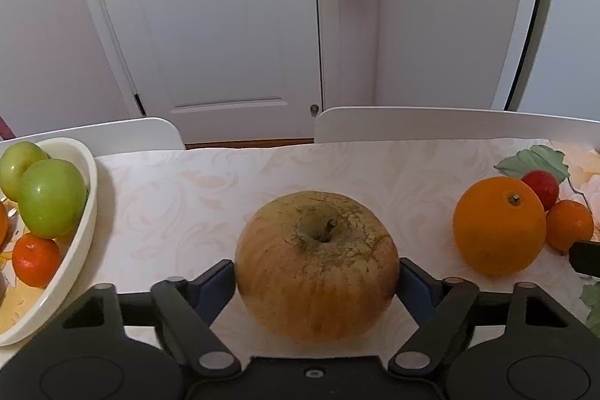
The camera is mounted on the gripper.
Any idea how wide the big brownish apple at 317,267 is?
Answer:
Around 0.066 m.
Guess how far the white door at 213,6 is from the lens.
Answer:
Around 0.953 m.
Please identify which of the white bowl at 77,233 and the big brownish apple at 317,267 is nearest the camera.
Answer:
The big brownish apple.
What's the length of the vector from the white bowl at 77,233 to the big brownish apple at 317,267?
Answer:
Around 0.158 m.
